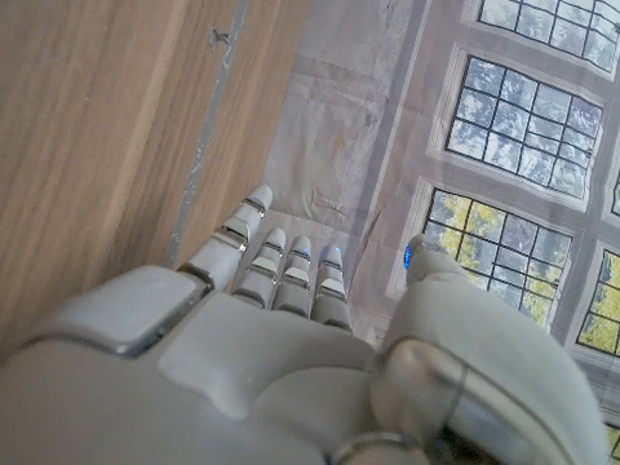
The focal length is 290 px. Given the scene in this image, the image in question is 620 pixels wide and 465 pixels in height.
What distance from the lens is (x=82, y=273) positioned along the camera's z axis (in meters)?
0.142

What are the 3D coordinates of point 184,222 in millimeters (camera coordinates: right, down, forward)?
(-105, -7, 241)

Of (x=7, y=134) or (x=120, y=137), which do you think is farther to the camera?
(x=120, y=137)

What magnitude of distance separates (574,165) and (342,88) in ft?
1.411

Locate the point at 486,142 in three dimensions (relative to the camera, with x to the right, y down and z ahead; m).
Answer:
(0.305, -0.142, 0.500)

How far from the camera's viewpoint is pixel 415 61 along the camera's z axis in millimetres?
511

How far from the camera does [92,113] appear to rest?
127 millimetres

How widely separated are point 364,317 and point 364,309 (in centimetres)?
1.2

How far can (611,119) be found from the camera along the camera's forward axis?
0.526m

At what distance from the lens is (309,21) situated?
0.531 metres

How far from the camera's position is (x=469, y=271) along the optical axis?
48.3 cm

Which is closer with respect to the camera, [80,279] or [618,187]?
[80,279]

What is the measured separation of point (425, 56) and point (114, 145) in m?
0.533

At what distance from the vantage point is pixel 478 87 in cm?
50.6

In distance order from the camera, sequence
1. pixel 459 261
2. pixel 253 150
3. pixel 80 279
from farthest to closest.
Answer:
pixel 459 261 > pixel 253 150 > pixel 80 279

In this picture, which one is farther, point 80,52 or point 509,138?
point 509,138

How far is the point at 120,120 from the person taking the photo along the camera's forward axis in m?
0.145

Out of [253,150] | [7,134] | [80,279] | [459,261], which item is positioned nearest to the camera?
[7,134]

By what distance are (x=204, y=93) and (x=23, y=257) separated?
0.158 metres

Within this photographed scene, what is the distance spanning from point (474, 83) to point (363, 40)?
20.6cm

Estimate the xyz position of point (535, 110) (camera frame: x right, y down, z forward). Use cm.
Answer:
(39.8, -19.8, 51.1)

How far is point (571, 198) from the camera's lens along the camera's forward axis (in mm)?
508

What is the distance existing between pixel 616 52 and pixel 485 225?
395mm
